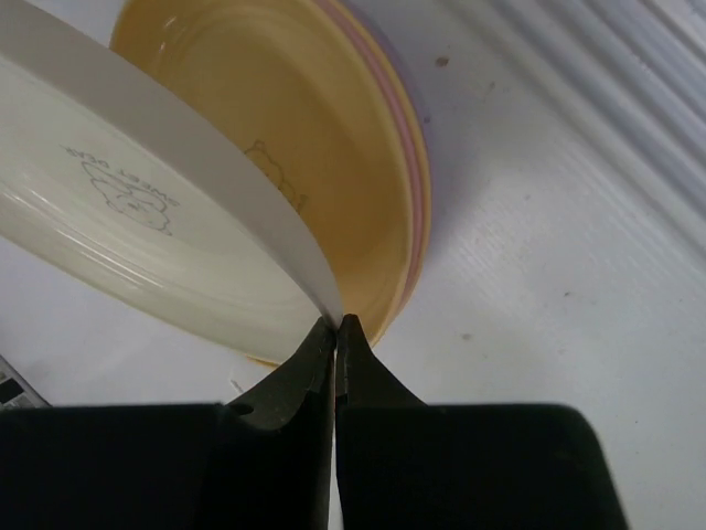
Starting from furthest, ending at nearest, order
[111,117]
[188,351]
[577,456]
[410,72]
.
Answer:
[188,351] > [410,72] > [111,117] > [577,456]

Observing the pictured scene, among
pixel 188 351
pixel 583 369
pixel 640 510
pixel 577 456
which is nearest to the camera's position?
pixel 577 456

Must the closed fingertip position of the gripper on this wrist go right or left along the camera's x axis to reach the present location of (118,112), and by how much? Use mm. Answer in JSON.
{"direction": "left", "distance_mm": 42}

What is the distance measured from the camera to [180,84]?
223 millimetres

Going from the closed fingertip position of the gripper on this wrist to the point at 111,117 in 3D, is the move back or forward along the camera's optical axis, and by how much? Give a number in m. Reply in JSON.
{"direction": "back", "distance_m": 0.065}

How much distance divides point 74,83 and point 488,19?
0.154 m

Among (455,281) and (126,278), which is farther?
(455,281)

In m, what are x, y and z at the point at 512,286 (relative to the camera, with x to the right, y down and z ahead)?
(0.079, 0.009, 0.218)

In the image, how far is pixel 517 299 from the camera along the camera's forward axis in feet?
0.720

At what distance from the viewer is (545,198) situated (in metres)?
0.193

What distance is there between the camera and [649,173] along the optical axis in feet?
0.560

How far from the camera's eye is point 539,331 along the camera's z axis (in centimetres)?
22.2

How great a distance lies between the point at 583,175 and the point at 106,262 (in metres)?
0.209

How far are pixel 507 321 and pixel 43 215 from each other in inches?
8.61

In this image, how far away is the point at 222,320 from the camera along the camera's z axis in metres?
0.196

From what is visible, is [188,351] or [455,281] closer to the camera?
[455,281]

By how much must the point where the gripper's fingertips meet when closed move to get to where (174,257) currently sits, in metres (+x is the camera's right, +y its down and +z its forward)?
(-0.068, -0.023, 0.027)

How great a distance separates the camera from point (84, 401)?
0.548 m

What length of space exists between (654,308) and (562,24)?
0.126 m

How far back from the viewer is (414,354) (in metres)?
0.267

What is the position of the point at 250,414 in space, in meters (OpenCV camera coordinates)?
(-0.017, 0.023, 0.069)

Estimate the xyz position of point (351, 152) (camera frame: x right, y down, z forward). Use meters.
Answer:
(-0.002, -0.052, 0.196)

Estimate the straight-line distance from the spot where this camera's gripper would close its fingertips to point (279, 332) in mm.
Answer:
43

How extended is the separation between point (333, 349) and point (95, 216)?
0.388 feet

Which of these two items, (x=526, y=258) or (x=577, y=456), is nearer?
(x=577, y=456)

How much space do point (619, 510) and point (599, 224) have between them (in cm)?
18.3

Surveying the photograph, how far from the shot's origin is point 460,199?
0.691ft
